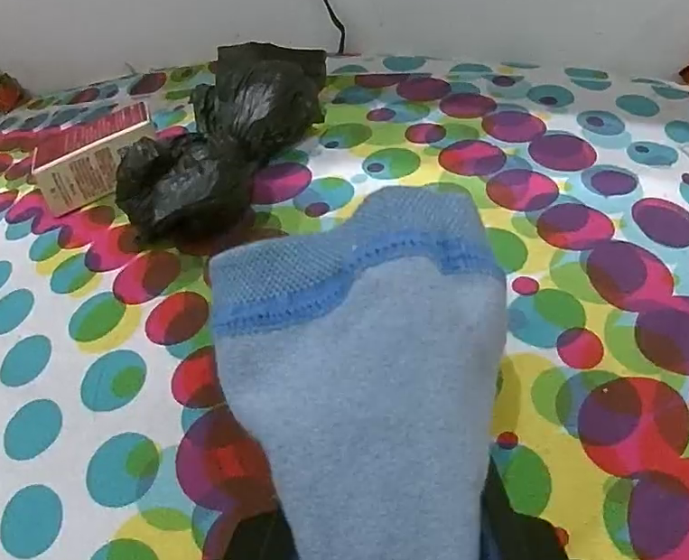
Estimate depth: point (384, 308). Measure in cm. 9 cm.
Find the distance between point (110, 516) and the camera. Measure in cm. 13 cm.
For point (498, 523) and point (602, 481), which is farther from the camera? Point (602, 481).
Length of the straight line joining point (184, 111) and point (537, 135)? Measure in cm. 20 cm.
whether point (537, 135) is farther from the viewer than point (184, 111)
Yes or no? No.
Could you estimate how far point (476, 114) is from the camera? Measure in cm. 25 cm.
